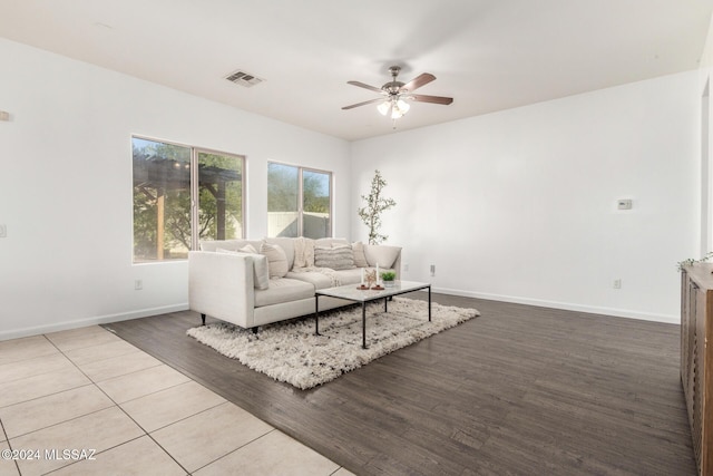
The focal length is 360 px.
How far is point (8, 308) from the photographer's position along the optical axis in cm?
336

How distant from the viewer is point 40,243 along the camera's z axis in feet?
11.6

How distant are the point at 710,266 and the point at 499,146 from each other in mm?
3505

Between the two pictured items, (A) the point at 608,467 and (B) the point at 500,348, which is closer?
(A) the point at 608,467

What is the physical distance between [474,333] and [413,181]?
10.8 ft

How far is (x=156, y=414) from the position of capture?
2061mm

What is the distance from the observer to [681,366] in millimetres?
2500

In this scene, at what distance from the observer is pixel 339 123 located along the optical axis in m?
5.88

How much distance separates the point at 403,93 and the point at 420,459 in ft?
11.1

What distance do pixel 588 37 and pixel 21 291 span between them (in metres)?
5.76

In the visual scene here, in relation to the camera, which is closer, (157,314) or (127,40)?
(127,40)

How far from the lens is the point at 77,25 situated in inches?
120

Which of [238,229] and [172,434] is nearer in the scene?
[172,434]

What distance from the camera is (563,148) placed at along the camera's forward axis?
4.73 m

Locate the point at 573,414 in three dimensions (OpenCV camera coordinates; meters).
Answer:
(1.25, 1.02, 2.06)

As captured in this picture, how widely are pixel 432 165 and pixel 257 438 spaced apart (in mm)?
5085

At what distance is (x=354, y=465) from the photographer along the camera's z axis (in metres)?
1.61

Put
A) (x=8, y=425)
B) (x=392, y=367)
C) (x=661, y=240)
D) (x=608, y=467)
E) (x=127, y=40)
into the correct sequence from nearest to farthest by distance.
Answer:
(x=608, y=467) → (x=8, y=425) → (x=392, y=367) → (x=127, y=40) → (x=661, y=240)

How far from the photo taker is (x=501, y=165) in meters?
5.28

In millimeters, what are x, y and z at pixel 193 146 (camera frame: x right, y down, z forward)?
(-2173, -1216, 4758)

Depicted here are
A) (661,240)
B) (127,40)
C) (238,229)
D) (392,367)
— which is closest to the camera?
(392,367)

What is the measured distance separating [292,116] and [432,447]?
16.3 ft

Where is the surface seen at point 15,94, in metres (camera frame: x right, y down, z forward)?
(-3.23, -1.36, 3.38)
